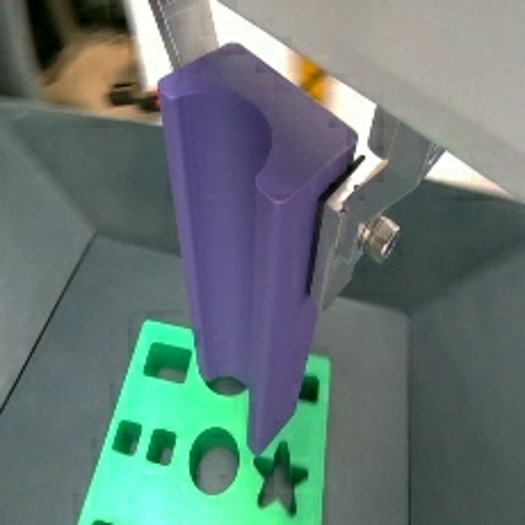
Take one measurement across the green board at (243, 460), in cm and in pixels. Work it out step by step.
Real size ≈ 23.0 cm
Opposite edges: (101, 452), (322, 465)
Size in the image = sqrt((322 - 101)^2 + (465 - 452)^2) = 221 px
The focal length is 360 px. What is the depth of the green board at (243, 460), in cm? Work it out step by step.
Depth = focal length * real size / size in the image = 360 * 23.0 / 221 = 37.5 cm
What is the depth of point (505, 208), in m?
0.391
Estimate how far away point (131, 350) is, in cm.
48.2
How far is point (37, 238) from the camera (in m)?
0.515
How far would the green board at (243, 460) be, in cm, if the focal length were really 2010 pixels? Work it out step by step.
Depth = focal length * real size / size in the image = 2010 * 23.0 / 221 = 209.2 cm
